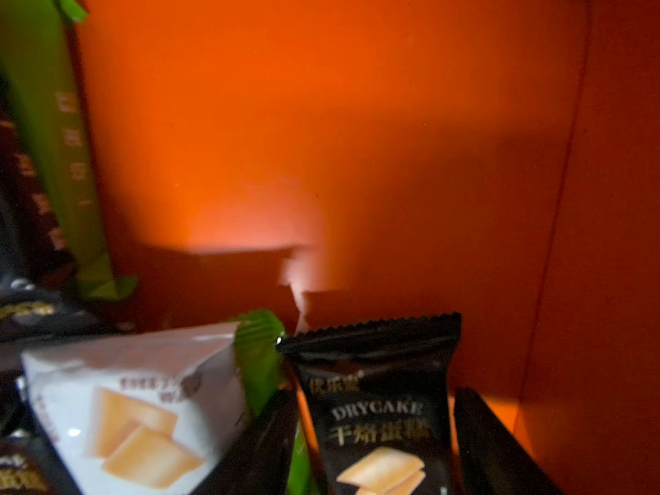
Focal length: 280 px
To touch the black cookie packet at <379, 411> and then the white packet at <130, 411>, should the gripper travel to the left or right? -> Left
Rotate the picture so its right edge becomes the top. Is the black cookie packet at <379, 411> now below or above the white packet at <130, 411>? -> Above
